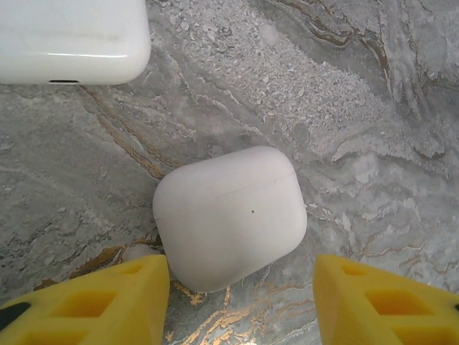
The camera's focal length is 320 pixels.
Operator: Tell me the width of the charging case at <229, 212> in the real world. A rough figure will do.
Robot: Approx. 6 cm
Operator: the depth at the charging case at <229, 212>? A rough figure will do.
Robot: Approx. 11 cm
